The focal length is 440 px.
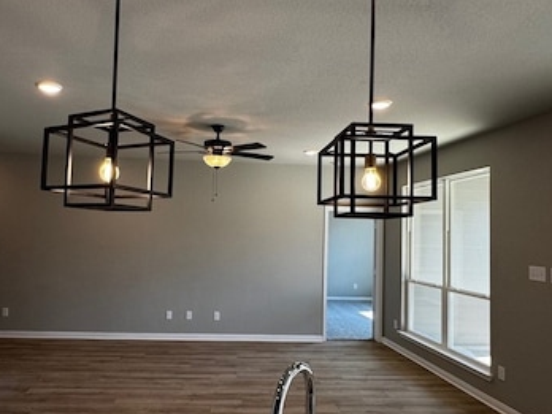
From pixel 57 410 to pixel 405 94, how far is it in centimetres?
387

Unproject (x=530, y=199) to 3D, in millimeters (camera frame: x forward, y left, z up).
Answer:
(4067, -2141, 62)

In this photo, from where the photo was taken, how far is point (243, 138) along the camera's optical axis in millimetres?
5013

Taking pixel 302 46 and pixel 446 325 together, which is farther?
pixel 446 325

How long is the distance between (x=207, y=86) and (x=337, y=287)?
879cm

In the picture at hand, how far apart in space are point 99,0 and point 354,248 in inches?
396

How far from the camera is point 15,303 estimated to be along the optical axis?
5.82 meters

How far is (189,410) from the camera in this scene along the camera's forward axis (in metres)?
3.81

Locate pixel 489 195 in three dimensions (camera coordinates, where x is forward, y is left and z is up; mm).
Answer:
(4679, -2081, 104)

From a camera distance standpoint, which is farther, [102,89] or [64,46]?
[102,89]

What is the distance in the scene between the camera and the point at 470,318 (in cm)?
502

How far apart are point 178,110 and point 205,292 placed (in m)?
3.37

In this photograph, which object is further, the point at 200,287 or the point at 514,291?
the point at 200,287

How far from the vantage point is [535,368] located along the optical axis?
392cm

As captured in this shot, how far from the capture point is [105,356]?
5238 millimetres

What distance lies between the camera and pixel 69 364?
484 centimetres

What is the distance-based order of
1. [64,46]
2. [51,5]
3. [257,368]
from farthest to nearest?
[257,368] > [64,46] > [51,5]

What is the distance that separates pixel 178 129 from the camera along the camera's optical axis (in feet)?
14.4

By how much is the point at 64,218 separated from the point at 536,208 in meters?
5.65

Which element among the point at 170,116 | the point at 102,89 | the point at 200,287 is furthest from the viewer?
the point at 200,287

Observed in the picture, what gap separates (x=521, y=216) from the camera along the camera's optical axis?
13.7 feet

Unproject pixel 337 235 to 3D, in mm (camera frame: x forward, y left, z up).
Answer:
(11299, -1442, -732)

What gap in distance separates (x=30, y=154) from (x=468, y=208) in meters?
5.74
